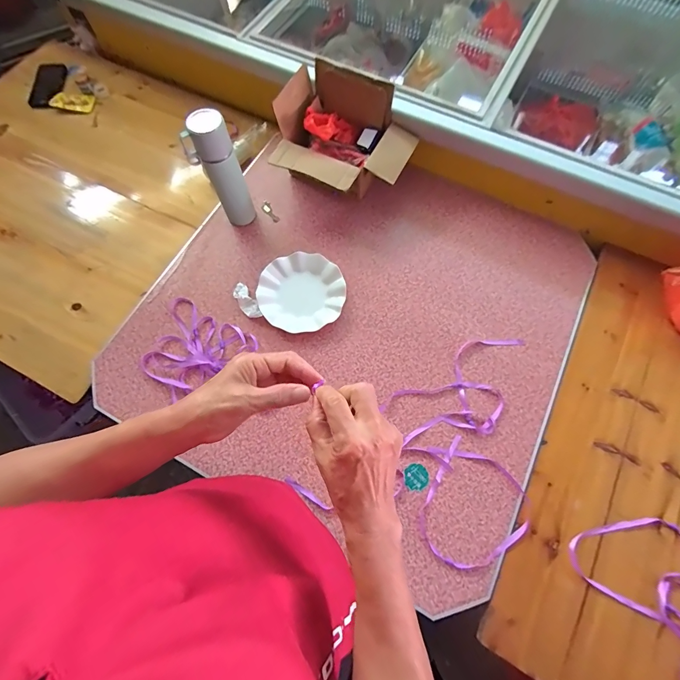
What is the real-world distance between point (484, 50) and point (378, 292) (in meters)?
0.748

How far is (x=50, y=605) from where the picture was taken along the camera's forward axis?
17.7 centimetres

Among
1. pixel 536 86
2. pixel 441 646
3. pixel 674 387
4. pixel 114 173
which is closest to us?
pixel 674 387

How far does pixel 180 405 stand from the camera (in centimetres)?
33.2

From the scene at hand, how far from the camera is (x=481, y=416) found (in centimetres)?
65.4

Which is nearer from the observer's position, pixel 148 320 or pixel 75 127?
pixel 148 320

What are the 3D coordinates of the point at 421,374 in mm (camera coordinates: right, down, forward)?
(162, 69, 688)

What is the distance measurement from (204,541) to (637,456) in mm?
737

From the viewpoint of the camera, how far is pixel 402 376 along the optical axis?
27.10 inches

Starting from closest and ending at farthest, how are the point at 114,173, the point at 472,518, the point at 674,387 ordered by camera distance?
the point at 472,518
the point at 674,387
the point at 114,173

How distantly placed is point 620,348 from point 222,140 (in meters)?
0.858

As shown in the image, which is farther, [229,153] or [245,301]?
[245,301]

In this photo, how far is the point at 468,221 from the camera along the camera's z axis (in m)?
0.808

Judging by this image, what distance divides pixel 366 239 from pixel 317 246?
0.112m

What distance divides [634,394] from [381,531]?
65.3cm

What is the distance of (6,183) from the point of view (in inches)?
36.27

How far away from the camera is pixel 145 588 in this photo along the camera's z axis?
21.1cm

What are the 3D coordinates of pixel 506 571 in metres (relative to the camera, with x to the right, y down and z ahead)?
(0.279, 0.388, 0.581)

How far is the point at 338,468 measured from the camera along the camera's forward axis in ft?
0.986

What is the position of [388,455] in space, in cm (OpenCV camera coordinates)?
(4.4, 10.4, 31.1)

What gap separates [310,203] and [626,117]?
98.1cm

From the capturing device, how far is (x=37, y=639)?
0.164 metres

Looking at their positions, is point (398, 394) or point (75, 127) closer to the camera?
point (398, 394)
